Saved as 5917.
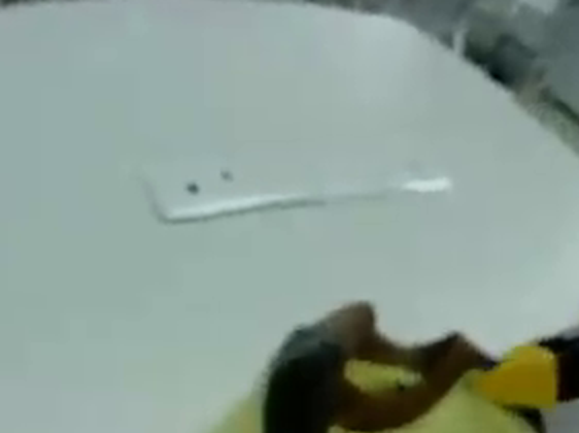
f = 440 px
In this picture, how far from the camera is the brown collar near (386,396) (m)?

roughly 0.196 m

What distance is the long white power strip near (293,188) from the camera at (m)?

roughly 0.354 m

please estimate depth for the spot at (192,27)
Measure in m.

roughly 0.598 m

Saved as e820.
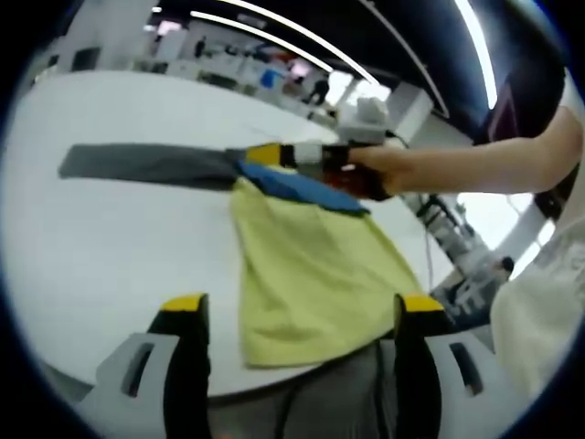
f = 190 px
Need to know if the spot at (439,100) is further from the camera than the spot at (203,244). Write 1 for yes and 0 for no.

1

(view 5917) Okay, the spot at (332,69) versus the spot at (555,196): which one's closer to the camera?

the spot at (555,196)

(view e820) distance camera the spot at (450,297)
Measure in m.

roughly 1.504 m

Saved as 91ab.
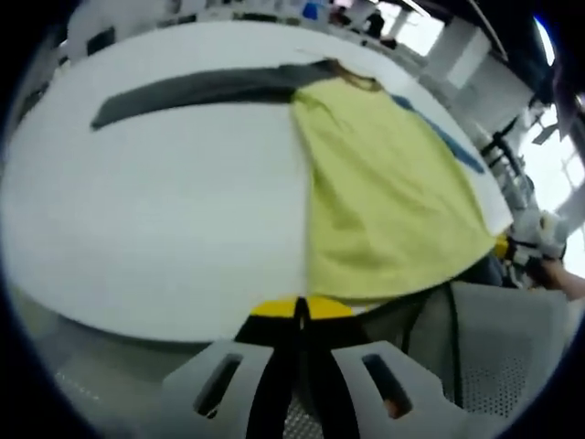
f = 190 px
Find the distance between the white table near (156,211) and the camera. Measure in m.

roughly 0.120 m

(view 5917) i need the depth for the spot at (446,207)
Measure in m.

roughly 0.398 m

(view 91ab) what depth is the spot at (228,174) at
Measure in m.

roughly 0.153 m

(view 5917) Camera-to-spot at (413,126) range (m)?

roughly 0.513 m

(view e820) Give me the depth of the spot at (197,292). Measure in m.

roughly 0.147 m

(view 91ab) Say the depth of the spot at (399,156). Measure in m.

roughly 0.234 m

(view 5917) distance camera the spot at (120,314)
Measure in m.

roughly 0.230 m

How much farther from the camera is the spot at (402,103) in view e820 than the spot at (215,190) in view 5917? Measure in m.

3.227 m

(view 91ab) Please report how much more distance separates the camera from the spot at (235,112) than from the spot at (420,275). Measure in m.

roughly 0.039 m

